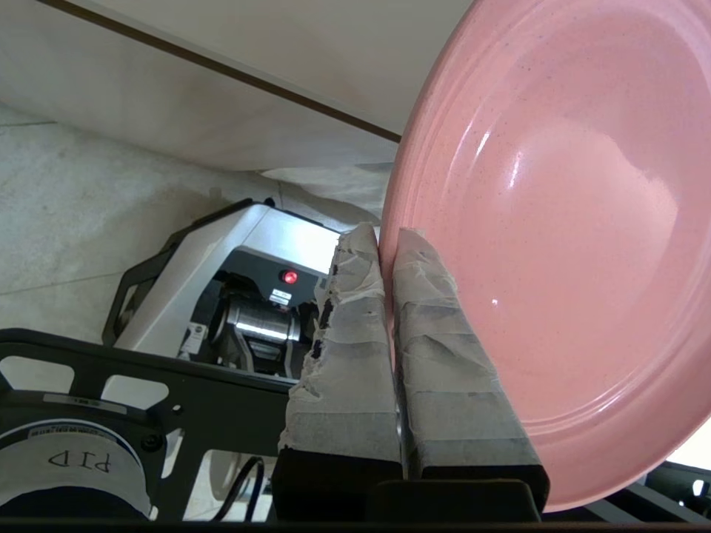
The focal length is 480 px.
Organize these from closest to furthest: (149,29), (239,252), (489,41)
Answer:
(489,41) → (149,29) → (239,252)

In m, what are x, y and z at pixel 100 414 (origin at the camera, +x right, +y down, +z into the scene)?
(-0.130, 0.075, 0.240)

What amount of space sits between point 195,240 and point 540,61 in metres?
0.79

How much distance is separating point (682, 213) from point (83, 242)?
3.437 ft

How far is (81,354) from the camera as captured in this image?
24.8 centimetres

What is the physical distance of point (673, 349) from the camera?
211mm

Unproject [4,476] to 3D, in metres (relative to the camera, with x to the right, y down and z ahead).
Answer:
(-0.141, 0.084, 0.187)

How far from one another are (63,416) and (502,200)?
8.92 inches

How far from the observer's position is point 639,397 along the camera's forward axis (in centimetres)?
20.9

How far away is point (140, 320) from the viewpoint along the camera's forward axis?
0.84 meters

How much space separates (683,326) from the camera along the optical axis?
0.688 ft

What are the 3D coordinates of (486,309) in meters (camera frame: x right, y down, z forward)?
(0.048, 0.016, 0.180)

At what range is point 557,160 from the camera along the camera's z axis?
0.17m

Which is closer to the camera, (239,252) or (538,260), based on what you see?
(538,260)

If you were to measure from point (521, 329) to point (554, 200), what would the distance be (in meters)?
0.05

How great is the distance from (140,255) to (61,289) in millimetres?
169

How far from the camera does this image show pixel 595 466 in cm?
19.7

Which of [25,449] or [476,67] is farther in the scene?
[25,449]

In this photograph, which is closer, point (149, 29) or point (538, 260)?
point (538, 260)

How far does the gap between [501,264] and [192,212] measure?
989 mm

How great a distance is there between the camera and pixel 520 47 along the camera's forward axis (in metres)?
0.15

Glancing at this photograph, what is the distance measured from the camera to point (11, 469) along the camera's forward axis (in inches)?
7.49

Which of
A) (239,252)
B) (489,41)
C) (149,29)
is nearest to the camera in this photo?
(489,41)
